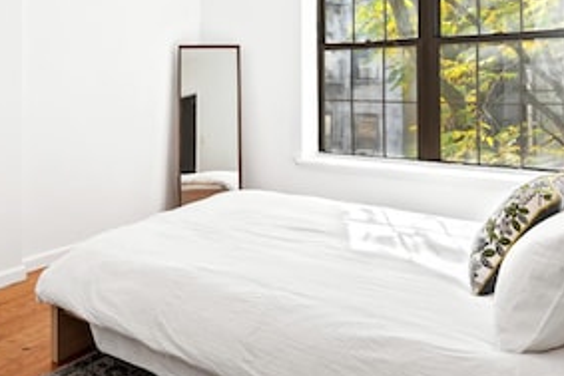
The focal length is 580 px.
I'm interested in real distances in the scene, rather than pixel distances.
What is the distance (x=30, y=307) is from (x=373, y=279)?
5.97ft

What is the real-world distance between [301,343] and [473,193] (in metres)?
2.26

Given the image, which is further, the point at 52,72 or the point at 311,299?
the point at 52,72

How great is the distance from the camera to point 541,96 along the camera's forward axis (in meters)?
3.69

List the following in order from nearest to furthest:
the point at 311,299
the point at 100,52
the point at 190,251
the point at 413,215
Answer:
the point at 311,299
the point at 190,251
the point at 413,215
the point at 100,52

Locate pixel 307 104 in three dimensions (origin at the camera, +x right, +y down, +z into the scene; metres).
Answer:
(0.17, -0.62, 4.28)

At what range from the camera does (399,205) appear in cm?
396

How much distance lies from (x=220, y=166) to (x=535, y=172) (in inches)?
78.6

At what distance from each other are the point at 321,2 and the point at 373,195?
4.73 ft

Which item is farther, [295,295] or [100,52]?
[100,52]

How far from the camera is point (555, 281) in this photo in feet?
5.25

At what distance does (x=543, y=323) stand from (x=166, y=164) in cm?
319

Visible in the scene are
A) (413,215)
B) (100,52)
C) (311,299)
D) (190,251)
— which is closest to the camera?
(311,299)

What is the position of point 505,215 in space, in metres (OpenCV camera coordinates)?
(0.68, 0.07, 2.07)

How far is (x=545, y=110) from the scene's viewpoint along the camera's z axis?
12.1 feet

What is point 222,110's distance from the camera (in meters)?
4.37

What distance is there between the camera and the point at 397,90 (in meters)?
4.10

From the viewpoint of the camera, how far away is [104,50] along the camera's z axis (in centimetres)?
370

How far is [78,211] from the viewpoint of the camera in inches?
146

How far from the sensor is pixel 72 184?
3625mm

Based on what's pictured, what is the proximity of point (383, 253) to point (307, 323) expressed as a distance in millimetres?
700

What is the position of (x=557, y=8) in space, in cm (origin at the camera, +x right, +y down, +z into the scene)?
(153, -105, 357)

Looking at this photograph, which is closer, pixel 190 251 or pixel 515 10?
pixel 190 251
